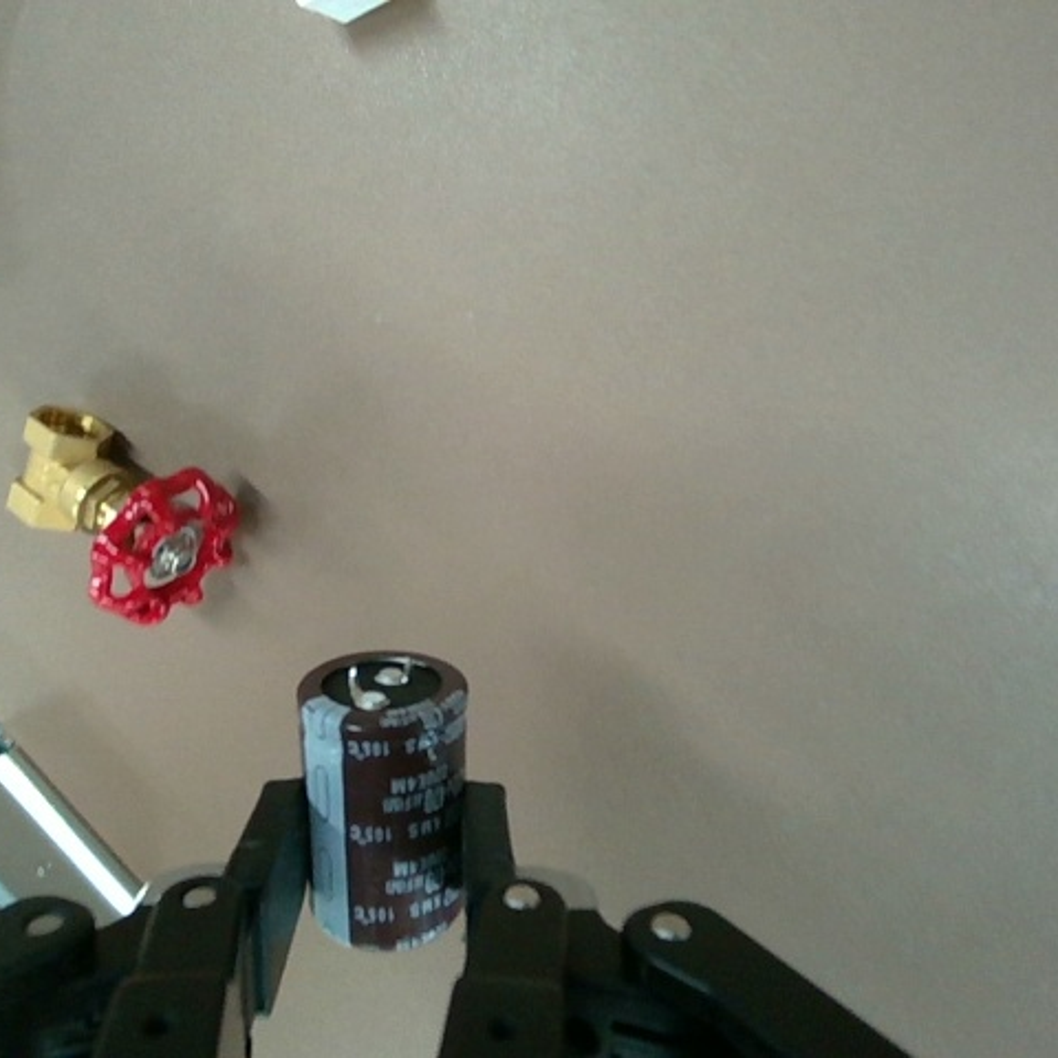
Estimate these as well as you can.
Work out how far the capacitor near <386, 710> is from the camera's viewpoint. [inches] about 5.5 in
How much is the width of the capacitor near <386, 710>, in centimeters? about 2.6 cm
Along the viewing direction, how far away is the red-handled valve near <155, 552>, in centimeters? about 24.3 cm
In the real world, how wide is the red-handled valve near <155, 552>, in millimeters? about 47 mm
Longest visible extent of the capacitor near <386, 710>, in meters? about 0.052 m
